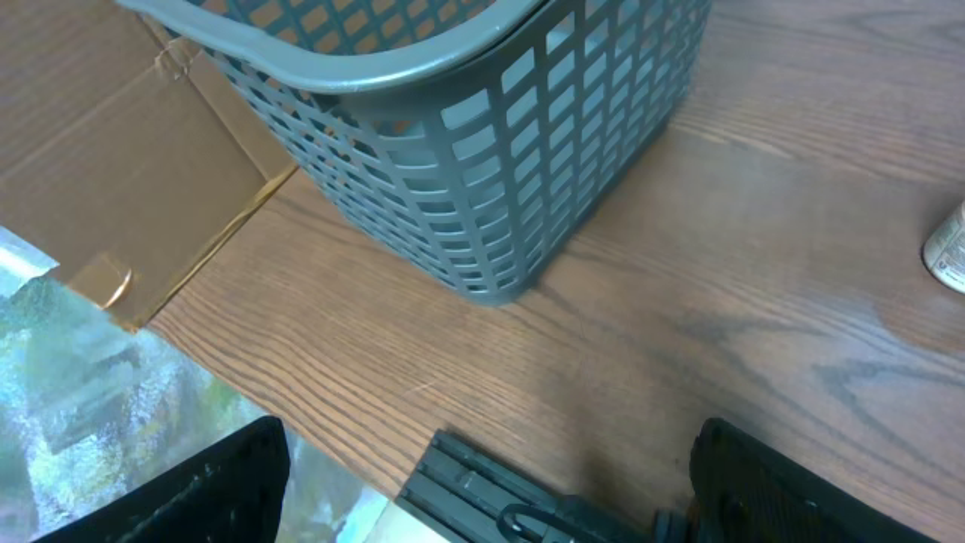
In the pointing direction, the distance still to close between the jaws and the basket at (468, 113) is 174 millimeters.
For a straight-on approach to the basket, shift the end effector 8 millimeters left and 36 millimeters up.
